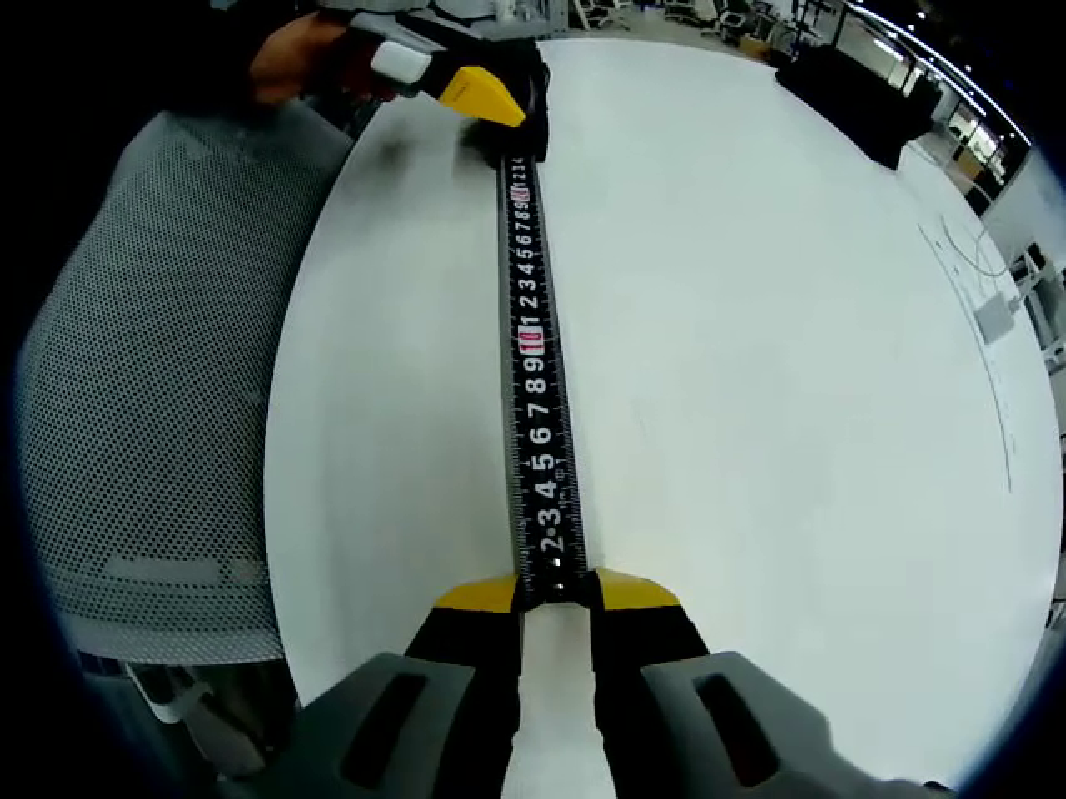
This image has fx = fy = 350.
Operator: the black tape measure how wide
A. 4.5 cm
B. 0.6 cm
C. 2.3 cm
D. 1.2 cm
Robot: C.
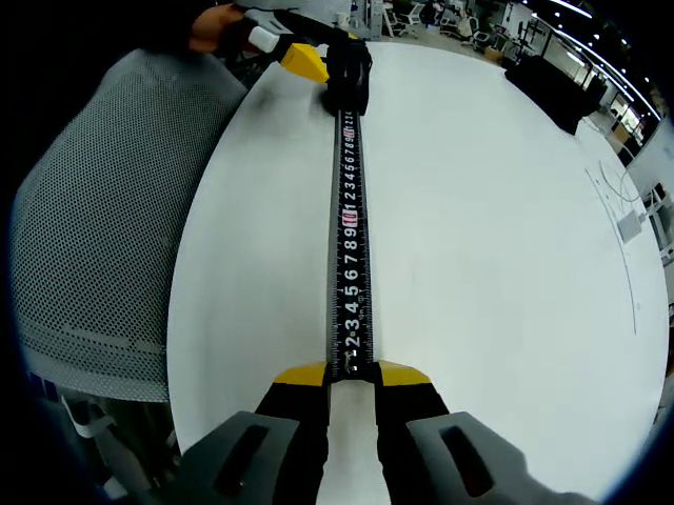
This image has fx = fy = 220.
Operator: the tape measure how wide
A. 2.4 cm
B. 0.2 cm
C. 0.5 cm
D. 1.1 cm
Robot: A.
